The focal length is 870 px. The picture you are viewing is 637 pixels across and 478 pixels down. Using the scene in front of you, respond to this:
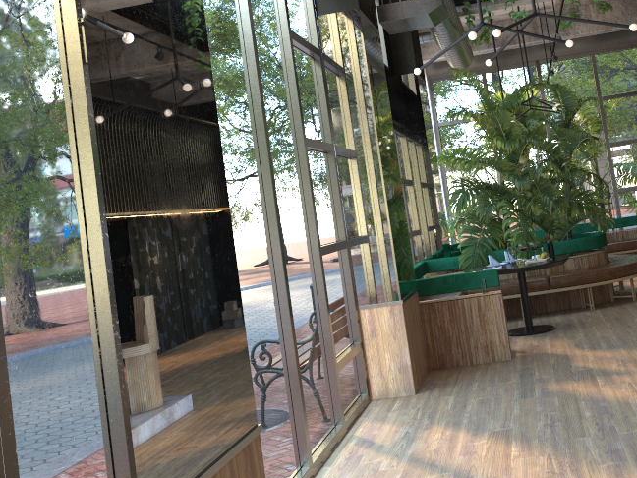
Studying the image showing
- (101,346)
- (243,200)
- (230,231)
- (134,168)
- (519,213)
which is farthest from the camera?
(519,213)

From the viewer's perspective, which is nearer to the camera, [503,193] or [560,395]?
[560,395]

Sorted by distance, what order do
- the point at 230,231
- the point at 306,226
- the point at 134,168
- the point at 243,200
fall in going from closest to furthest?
the point at 134,168, the point at 230,231, the point at 243,200, the point at 306,226

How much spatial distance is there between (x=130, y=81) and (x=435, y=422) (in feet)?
13.9

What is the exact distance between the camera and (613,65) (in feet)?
47.8

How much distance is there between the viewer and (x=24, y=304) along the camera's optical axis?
8.46ft

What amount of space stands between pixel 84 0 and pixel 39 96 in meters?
0.30

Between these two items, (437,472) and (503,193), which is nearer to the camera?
(437,472)

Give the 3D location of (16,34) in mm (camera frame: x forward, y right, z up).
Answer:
(2549, -861, 586)

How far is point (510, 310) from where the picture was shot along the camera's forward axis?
1095cm

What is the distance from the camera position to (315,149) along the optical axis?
22.6 ft

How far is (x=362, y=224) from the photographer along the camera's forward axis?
291 inches

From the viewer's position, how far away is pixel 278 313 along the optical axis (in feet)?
17.9

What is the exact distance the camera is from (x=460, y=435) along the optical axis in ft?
19.2

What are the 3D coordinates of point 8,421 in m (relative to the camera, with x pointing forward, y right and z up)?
(2.60, -0.85, -0.50)

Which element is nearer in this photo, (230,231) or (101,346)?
(101,346)

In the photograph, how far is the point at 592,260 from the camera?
10813 mm

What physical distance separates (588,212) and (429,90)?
190 inches

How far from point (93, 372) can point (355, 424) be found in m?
4.37

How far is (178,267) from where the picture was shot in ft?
9.69

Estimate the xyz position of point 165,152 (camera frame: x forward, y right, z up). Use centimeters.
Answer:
(296, -51, 29)

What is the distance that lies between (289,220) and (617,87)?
34.4ft

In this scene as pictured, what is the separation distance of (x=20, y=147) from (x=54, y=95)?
18 cm
